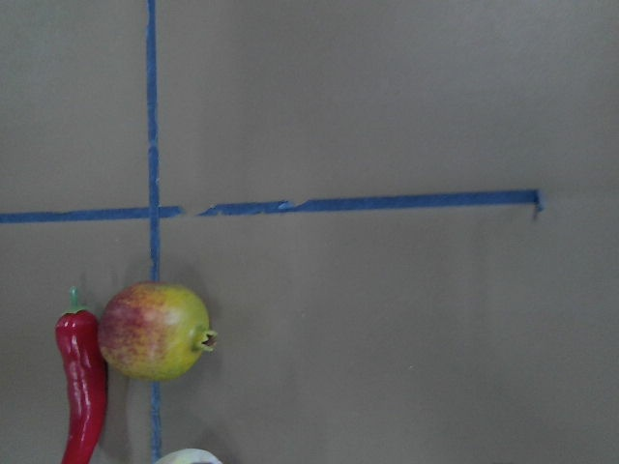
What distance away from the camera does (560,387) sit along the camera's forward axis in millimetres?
305

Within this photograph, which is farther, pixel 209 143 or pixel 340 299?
pixel 209 143

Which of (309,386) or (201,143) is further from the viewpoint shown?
(201,143)

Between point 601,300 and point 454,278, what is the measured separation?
0.10 meters

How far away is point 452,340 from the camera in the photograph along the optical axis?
1.063 feet

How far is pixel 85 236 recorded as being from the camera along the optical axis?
41.2cm

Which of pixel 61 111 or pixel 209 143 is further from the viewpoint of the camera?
pixel 61 111

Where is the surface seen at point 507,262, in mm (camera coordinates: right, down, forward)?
(139, 23, 316)

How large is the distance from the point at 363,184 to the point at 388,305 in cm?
9.5

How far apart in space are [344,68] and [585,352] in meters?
0.27

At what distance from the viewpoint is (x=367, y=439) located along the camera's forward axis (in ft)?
1.11

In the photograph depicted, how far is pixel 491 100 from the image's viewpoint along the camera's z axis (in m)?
0.32

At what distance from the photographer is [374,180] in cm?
34.2

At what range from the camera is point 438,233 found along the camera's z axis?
32.9cm

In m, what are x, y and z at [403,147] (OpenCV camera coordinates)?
(0.070, -0.063, 0.337)

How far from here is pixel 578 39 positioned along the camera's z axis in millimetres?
307

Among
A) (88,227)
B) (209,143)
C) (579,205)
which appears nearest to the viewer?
(579,205)

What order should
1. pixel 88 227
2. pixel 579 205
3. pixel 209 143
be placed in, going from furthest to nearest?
pixel 88 227
pixel 209 143
pixel 579 205

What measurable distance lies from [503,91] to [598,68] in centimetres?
6.2

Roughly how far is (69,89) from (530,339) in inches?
17.64

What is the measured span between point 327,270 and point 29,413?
0.32 metres

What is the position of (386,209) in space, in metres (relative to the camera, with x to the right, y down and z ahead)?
(0.057, -0.016, 0.339)

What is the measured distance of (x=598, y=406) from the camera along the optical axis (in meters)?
0.30
